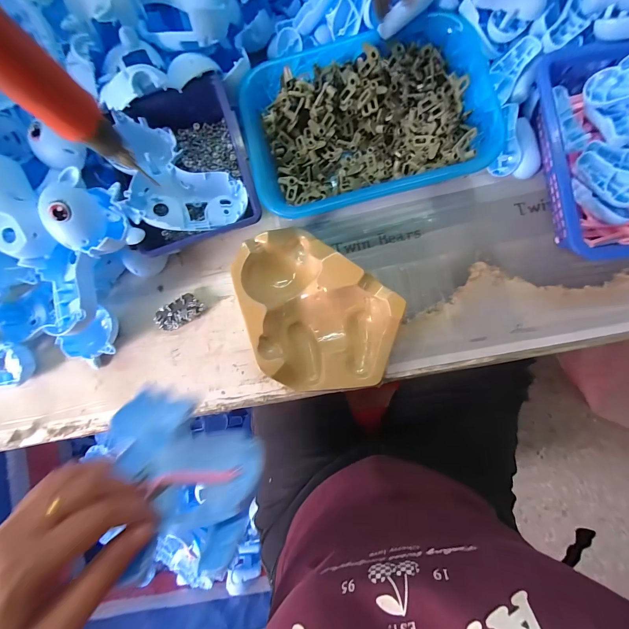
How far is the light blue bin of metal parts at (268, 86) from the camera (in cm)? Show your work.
Endpoints: (246, 147), (492, 81)
Actual span ≈ 29.1 cm
Span in the image = √((492 − 246)² + (147 − 81)²) = 255 px
Focal length ≈ 300 px
Distance from the camera = focal length × actual span / span in the image = 300 × 29.1 / 255 = 34.2 cm
